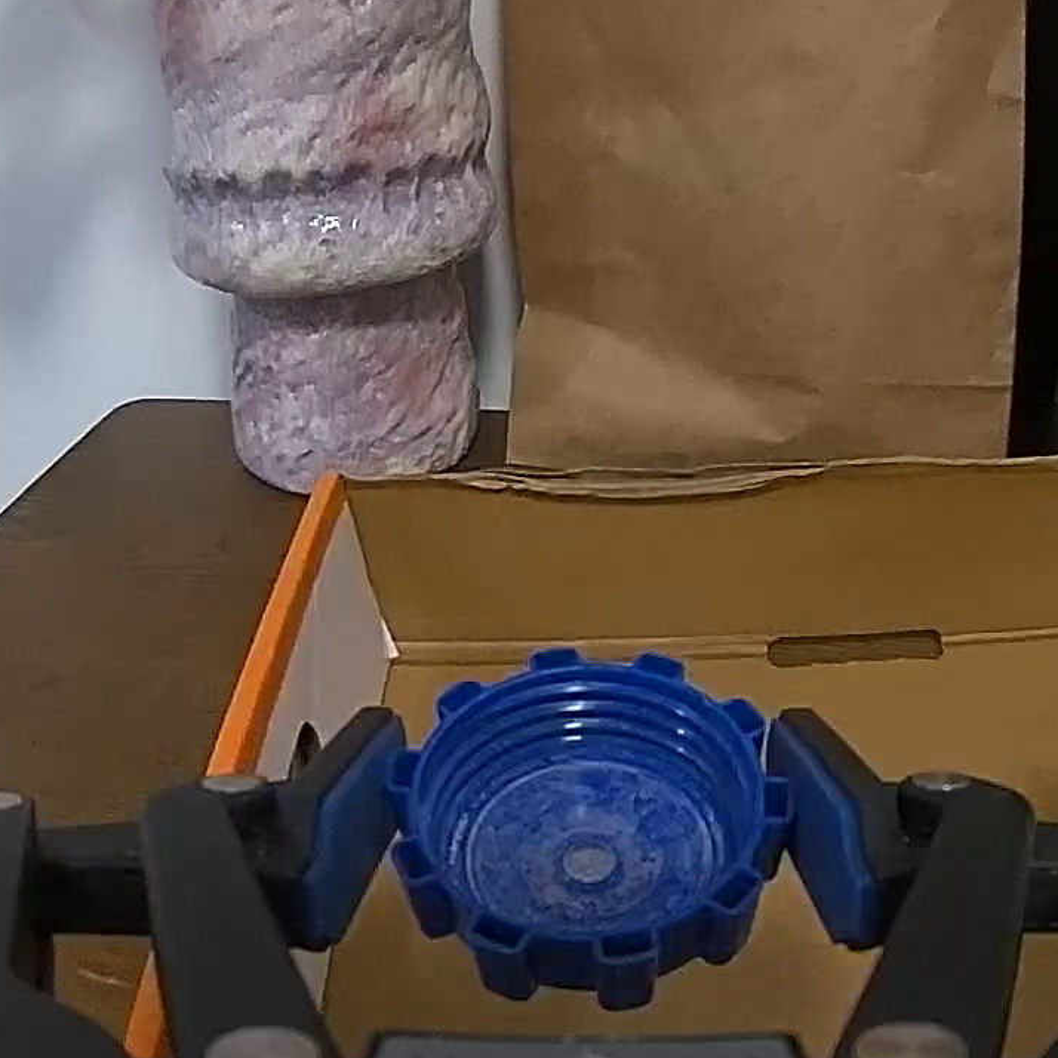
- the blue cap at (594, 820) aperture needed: 2 in.
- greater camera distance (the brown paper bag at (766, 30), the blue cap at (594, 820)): The brown paper bag.
